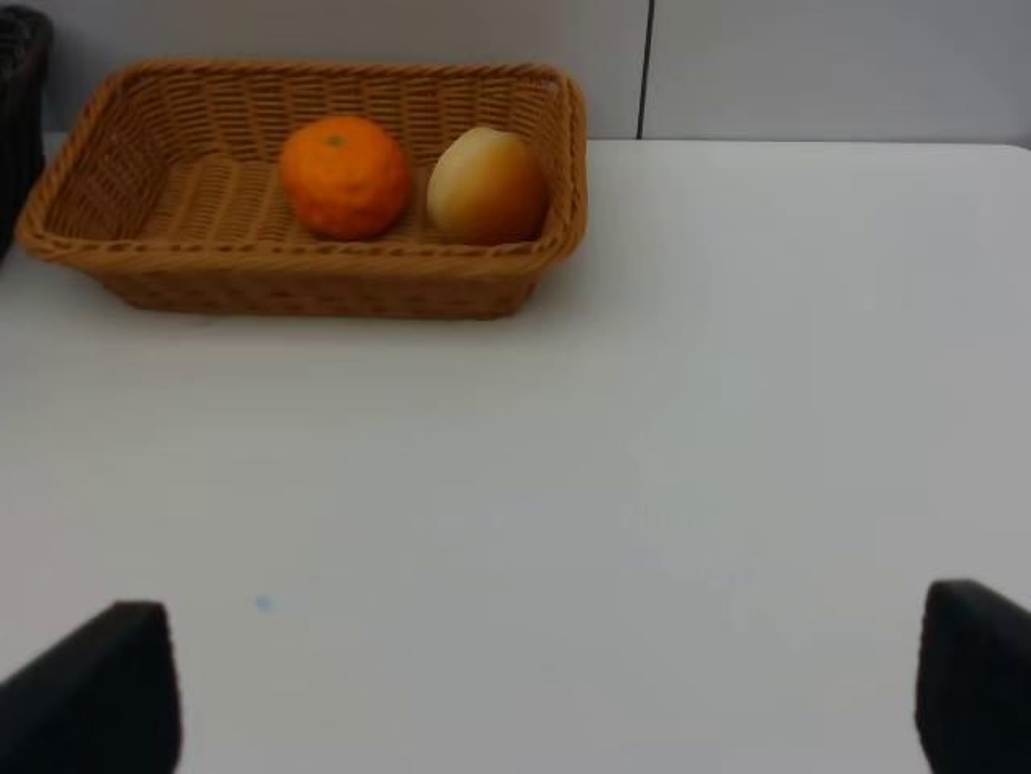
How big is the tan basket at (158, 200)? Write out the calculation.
True size ≈ 29.9 cm
Edge pixels: (40, 183), (586, 193)
Size in pixels = √((586 - 40)² + (193 - 183)²) = 546 px
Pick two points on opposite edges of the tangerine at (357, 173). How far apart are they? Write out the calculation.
True size ≈ 7.2 cm
Edge pixels: (289, 197), (405, 158)
Size in pixels = √((405 - 289)² + (197 - 158)²) = 122 px
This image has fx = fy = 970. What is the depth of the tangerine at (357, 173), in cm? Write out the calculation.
Distance from the camera = focal length · true size / size in pixels = 970 · 7.2 / 122 = 57.2 cm
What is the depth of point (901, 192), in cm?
64.2
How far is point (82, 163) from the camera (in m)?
0.559
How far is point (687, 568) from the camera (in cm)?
44.2
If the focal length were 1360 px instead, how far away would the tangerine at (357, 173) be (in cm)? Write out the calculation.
Distance from the camera = focal length · true size / size in pixels = 1360 · 7.2 / 122 = 80.3 cm
